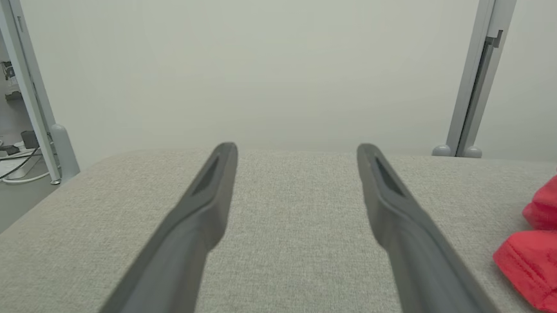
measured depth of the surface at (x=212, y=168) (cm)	9
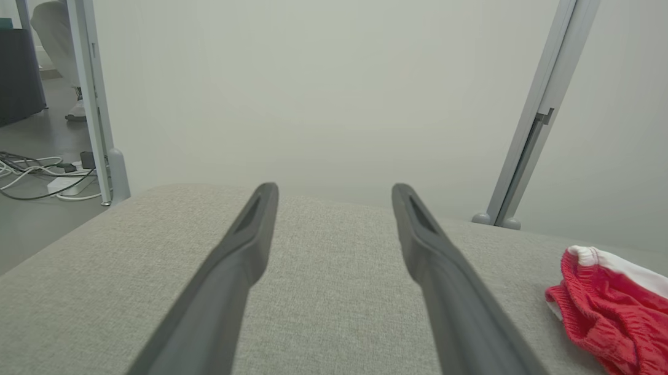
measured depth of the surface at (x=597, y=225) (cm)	68
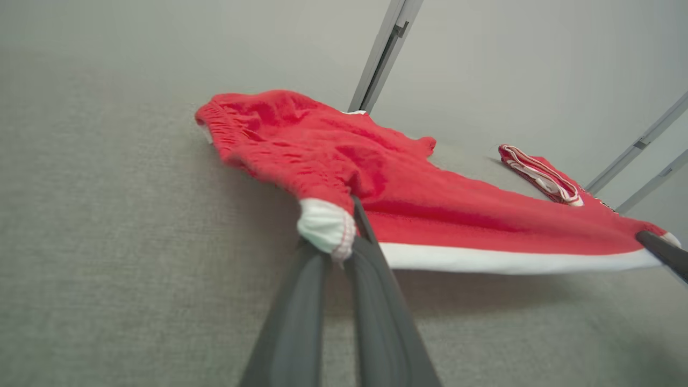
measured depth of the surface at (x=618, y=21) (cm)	64
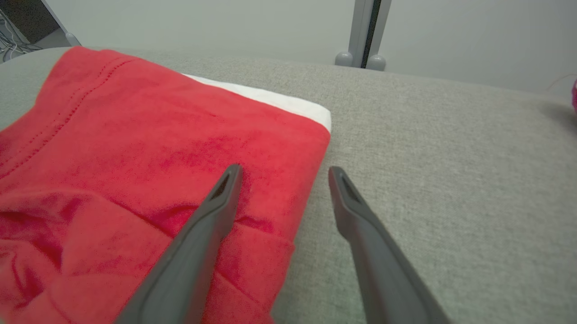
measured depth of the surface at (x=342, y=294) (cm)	10
